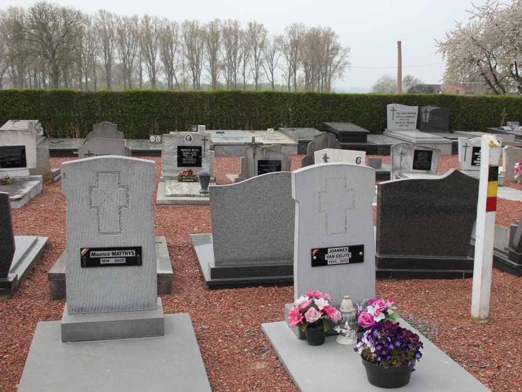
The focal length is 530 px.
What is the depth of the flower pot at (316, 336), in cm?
419.1
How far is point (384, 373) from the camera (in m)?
3.580
